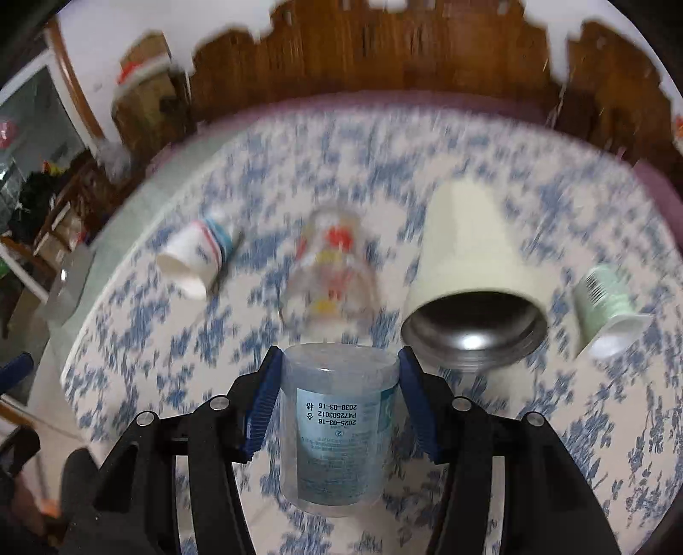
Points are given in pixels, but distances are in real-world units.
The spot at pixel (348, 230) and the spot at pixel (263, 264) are 11.6 cm apart.
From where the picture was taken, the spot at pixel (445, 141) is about 36.5 cm away.
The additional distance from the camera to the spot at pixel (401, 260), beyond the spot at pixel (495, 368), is 7.6 cm.
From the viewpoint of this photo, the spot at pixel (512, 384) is 15.2 cm away.
